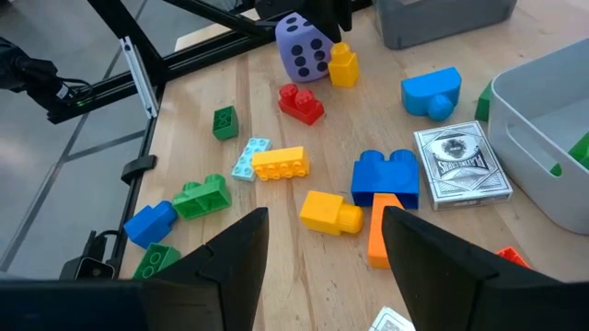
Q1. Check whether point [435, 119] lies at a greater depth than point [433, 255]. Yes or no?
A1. Yes.

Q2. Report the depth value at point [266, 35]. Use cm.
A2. 57 cm.

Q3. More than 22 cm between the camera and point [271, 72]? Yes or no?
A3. Yes.

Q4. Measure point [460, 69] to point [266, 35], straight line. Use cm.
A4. 35 cm.

